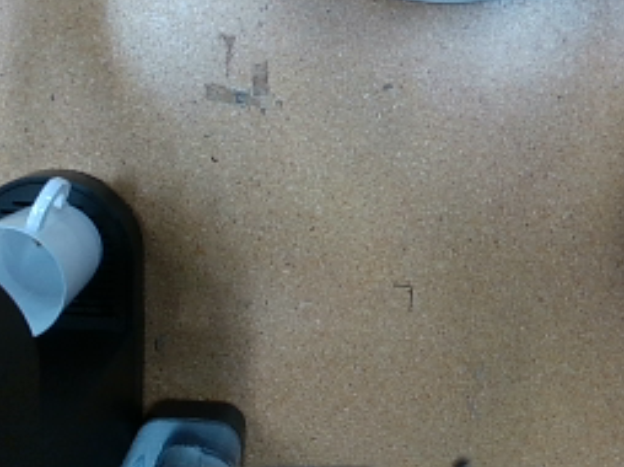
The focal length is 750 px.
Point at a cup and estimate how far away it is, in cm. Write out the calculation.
Pixel: (40, 251)
Edges: (10, 217), (80, 290)
Apparent span = √((80 - 10)² + (290 - 217)²) = 101 px
Actual span ≈ 6.2 cm
Distance = focal length · actual span / apparent span = 750 · 6.2 / 101 = 46.0 cm
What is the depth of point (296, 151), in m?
0.537
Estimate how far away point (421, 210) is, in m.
0.545
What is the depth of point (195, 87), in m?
0.528
